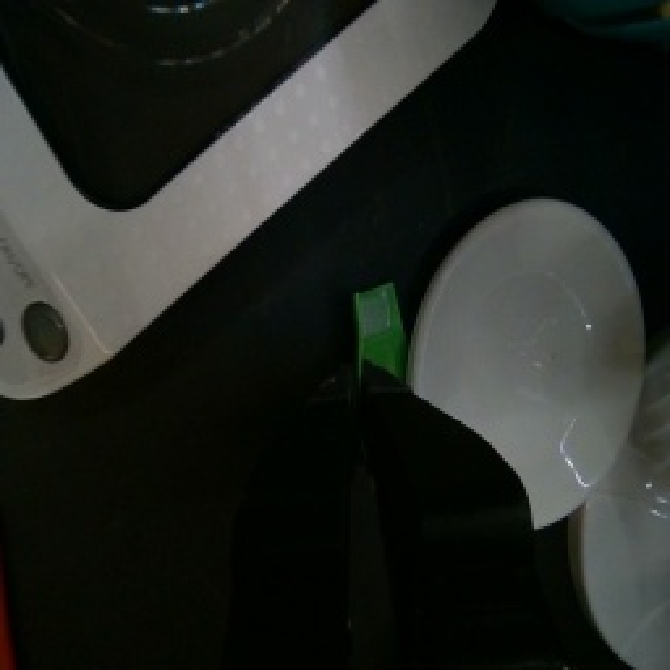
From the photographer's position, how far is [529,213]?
15.4cm

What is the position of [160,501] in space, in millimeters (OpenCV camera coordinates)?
(-64, 46, 148)

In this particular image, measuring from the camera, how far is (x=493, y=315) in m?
0.158

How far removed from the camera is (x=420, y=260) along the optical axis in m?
0.155

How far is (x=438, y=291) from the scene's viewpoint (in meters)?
0.150

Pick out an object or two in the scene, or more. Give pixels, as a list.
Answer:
- corn shuck (378, 328)
- white scale (236, 160)
- white dish (537, 344)

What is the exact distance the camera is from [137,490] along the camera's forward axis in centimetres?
14.6

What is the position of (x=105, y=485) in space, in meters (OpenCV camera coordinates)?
(-0.082, 0.040, 0.144)

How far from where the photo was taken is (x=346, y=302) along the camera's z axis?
15.2cm

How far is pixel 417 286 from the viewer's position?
156mm

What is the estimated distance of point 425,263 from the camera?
15.6 centimetres
